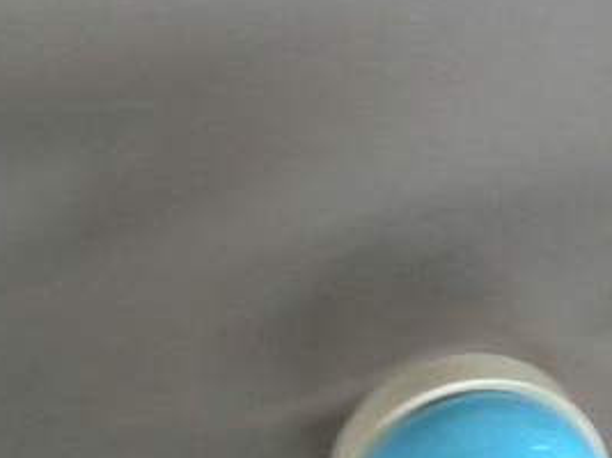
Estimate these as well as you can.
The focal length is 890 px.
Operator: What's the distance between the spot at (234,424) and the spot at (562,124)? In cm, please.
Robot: 9.9 centimetres
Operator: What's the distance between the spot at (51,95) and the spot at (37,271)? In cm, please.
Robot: 3.8 centimetres
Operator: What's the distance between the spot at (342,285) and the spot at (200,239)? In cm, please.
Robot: 3.3 centimetres
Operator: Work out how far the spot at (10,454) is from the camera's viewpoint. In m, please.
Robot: 0.200 metres
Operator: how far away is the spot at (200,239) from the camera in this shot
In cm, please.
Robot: 18.9 centimetres
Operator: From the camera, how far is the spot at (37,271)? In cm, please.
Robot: 18.8 centimetres
